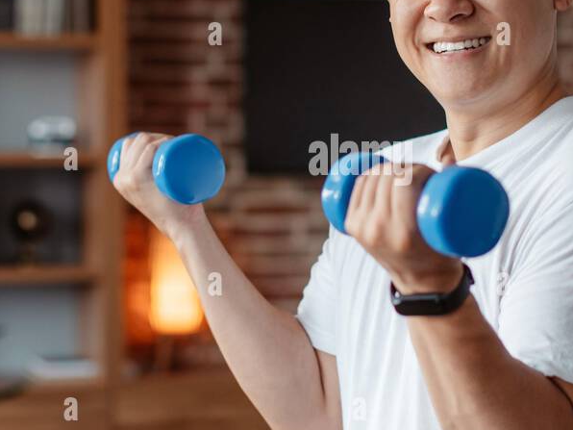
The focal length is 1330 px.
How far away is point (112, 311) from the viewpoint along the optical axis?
144 inches

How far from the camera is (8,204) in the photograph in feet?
12.6

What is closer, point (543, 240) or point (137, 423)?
point (543, 240)

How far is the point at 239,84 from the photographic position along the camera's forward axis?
392cm

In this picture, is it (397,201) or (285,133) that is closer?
(397,201)

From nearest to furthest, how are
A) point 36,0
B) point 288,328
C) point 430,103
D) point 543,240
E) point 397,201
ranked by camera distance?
point 397,201 → point 543,240 → point 288,328 → point 430,103 → point 36,0

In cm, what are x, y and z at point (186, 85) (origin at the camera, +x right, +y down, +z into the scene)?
(-29, -38, 389)

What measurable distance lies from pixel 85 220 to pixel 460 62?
312 centimetres

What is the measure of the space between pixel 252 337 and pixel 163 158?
21cm

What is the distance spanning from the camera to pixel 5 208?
151 inches

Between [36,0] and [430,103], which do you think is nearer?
[430,103]

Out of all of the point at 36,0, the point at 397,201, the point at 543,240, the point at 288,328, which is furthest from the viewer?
the point at 36,0

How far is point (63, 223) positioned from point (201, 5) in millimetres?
749

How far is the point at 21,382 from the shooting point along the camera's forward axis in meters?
3.62

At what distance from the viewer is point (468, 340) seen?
70cm

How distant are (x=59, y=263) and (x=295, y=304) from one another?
0.69m

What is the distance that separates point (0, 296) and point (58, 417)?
42cm

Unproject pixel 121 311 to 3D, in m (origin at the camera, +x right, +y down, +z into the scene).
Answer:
(-0.45, 0.26, 3.68)

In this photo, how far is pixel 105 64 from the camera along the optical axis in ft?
11.9

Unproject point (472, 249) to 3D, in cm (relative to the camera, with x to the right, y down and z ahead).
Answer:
(9, 2, 64)

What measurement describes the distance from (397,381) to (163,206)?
8.3 inches

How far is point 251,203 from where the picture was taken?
3935 millimetres

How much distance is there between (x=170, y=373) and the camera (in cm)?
377
